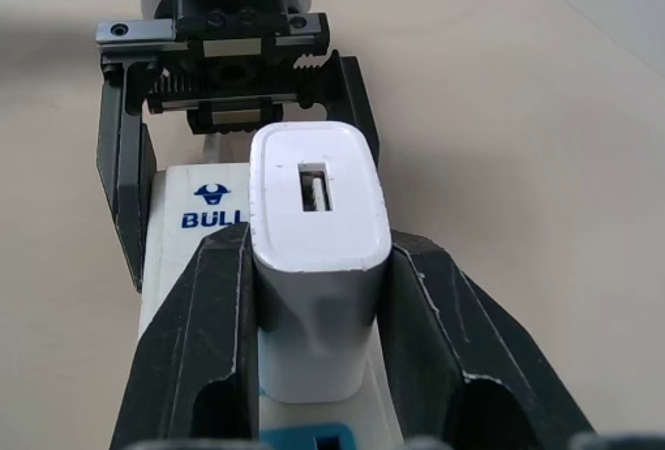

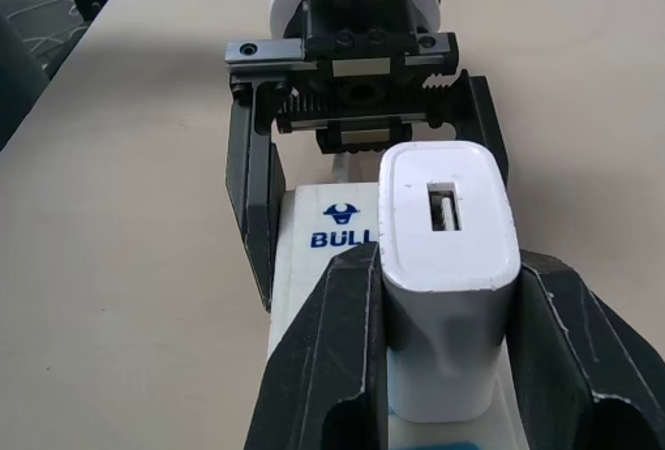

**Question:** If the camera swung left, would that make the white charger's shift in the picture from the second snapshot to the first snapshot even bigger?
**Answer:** no

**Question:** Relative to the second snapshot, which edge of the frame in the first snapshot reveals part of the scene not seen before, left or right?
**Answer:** right

